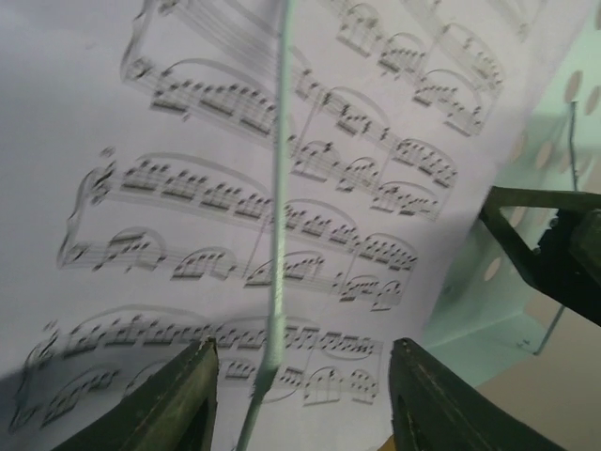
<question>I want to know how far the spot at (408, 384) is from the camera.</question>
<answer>roughly 8.0 centimetres</answer>
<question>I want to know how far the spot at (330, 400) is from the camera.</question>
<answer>roughly 16.6 centimetres</answer>
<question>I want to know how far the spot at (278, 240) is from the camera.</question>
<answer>roughly 12.4 centimetres</answer>
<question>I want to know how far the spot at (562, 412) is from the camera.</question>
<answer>roughly 62.5 centimetres</answer>
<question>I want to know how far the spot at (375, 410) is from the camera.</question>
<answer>roughly 17.7 centimetres</answer>
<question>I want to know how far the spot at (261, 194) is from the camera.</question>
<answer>roughly 11.2 centimetres</answer>
